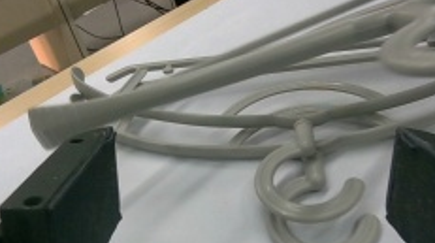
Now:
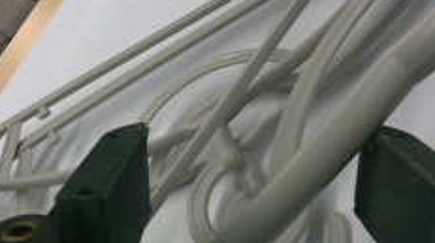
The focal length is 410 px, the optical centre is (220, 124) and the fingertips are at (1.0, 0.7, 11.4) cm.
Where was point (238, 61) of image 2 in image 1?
[337, 89]
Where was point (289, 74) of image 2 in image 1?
[374, 112]
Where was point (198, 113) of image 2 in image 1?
[291, 114]
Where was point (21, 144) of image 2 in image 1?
[141, 84]
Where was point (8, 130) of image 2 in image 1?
[135, 71]
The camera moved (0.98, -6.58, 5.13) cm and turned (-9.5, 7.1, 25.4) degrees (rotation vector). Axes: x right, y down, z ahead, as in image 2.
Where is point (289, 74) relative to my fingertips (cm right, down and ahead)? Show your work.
Match in image 1: (374, 112)
Lens distortion: small
Without the rotation = (374, 112) rotated by (9.5, -7.1, -25.4) degrees = (289, -7)
Shift in y = -7 − 74 = -81 px
Pixels from centre = -7 − 124 = -131 px
Depth = (focal length × move down − pixels from centre × move ahead) ÷ shift = (410 × (-6.58) − (-131) × 5.13) ÷ (-81) = (-2697.8 − (-672.03)) ÷ (-81) = -2025.77 ÷ (-81) = 25.0 cm
Right of the camera = (x − centre x) × depth ÷ focal length = (289 − 220) × 25.0 ÷ 410 = 4.2 cm
Down from the camera = (y − centre y) × depth ÷ focal length = (74 − 124) × 25.0 ÷ 410 = -3.0 cm
From the fingertips = (right, down, depth) − fingertips = (4.2, -3.0, 25.0) − (1.0, 0.7, 11.4) = (3.2, -3.7, 13.6) cm
Between the fingers? no
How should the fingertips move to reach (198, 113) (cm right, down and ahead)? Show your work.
Match in image 1: (291, 114)
Lens distortion: small
Without the rotation = (291, 114) rotated by (9.5, -7.1, -25.4) degrees = (216, 29)
Shift in y = 29 − 113 = -84 px
Pixels from centre = 29 − 124 = -95 px
Depth = (focal length × move down − pixels from centre × move ahead) ÷ shift = (410 × (-6.58) − (-95) × 5.13) ÷ (-84) = (-2697.8 − (-487.35)) ÷ (-84) = -2210.45 ÷ (-84) = 26.3 cm
Right of the camera = (x − centre x) × depth ÷ focal length = (198 − 220) × 26.3 ÷ 410 = -1.4 cm
Down from the camera = (y − centre y) × depth ÷ focal length = (113 − 124) × 26.3 ÷ 410 = -0.7 cm
From the fingertips = (right, down, depth) − fingertips = (-1.4, -0.7, 26.3) − (1.0, 0.7, 11.4) = (-2.4, -1.4, 14.9) cm
Between the fingers? no
